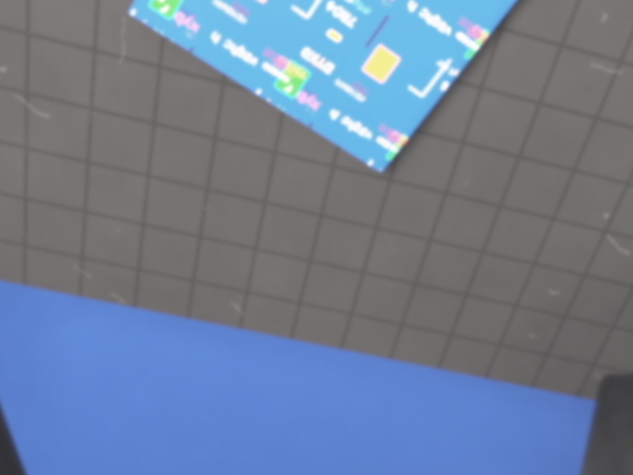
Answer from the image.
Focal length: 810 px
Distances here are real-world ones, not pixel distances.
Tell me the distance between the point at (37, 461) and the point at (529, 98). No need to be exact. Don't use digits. One hundred thirty-seven centimetres.
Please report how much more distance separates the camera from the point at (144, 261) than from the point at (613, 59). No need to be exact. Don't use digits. Nine centimetres.
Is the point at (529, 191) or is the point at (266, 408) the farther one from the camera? The point at (266, 408).
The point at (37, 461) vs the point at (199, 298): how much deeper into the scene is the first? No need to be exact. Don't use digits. One hundred five centimetres.
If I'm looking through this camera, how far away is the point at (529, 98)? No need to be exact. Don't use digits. Thirty-nine centimetres.
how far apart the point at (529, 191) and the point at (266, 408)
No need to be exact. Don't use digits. One hundred six centimetres.
